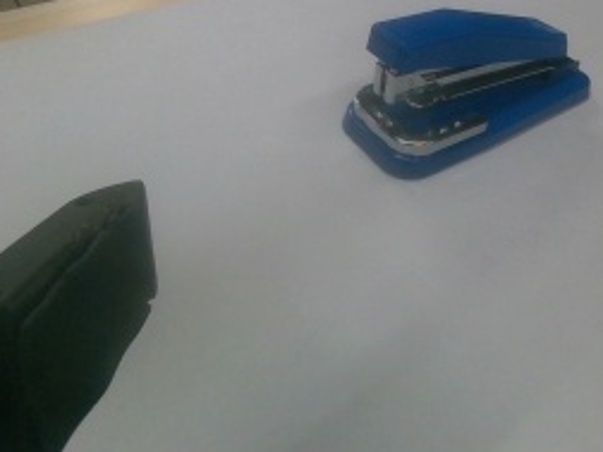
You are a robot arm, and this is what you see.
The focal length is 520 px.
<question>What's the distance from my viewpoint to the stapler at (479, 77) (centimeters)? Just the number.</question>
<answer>24.8</answer>
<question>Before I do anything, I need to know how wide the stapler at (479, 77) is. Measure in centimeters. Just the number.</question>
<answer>6.9</answer>
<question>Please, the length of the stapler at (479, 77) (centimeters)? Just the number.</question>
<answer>11.6</answer>
